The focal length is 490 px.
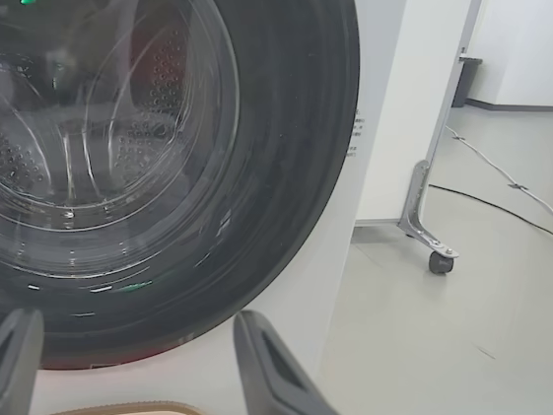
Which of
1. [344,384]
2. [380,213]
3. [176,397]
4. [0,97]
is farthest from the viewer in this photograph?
[380,213]

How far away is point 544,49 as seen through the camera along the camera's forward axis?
3.407 m

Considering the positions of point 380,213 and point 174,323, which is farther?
point 380,213

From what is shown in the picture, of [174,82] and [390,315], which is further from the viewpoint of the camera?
[390,315]

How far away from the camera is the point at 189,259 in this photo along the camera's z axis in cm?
45.2

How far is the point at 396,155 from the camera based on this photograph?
4.181ft

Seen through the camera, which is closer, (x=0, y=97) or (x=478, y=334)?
(x=0, y=97)

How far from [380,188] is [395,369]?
52.6 centimetres

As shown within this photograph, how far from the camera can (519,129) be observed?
9.751 ft

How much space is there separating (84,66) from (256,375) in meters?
0.392

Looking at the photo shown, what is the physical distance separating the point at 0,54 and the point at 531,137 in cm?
284.7

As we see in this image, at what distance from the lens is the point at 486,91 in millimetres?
3483

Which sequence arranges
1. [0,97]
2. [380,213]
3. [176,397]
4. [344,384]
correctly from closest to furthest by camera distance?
[0,97] < [176,397] < [344,384] < [380,213]

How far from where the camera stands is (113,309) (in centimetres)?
43.3

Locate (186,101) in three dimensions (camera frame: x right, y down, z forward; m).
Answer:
(-0.080, -0.097, 0.446)

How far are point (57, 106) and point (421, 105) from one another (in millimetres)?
970

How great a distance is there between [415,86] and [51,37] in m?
0.955

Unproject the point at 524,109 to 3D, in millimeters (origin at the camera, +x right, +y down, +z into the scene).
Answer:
(1506, -596, 3528)

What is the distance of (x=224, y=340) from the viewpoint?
0.538m

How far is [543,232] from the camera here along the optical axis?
5.207 feet

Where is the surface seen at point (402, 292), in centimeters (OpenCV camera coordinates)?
(26.4, 18.7, 114.1)

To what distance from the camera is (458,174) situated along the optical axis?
2.070 metres

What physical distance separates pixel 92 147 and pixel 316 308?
0.999 ft
